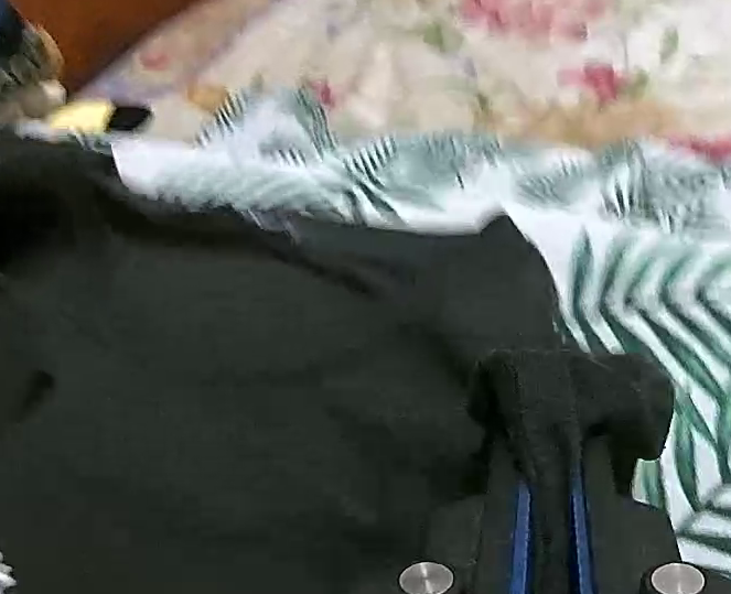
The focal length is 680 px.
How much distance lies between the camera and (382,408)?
0.147m

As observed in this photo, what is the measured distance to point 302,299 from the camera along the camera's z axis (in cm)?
17.6

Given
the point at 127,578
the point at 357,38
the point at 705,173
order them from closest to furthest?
the point at 127,578 → the point at 705,173 → the point at 357,38

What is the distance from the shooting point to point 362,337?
0.162 m

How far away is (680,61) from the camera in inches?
28.08

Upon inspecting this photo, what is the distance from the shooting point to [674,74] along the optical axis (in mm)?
695

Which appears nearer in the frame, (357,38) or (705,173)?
(705,173)

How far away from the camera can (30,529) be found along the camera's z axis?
146mm

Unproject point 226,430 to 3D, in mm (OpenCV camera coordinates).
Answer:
(-34, 31, 159)

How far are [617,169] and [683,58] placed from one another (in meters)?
0.284

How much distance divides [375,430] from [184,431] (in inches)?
1.99

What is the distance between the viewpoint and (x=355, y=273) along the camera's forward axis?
0.571 ft

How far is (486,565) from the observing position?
3.07 inches

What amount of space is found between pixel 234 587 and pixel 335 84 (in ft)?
2.442

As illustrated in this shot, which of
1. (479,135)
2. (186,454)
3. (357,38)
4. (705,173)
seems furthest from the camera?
(357,38)

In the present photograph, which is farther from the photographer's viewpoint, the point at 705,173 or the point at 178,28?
the point at 178,28

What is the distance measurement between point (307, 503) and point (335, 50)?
0.820 meters

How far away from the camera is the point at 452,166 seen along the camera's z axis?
0.605m

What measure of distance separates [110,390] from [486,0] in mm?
904

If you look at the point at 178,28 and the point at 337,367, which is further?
the point at 178,28

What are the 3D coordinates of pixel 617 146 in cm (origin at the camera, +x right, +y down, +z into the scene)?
(22.9, -14.1, 59.3)

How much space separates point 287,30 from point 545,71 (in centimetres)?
39.7

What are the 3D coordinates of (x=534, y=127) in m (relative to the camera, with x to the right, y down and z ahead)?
(0.166, -0.172, 0.664)
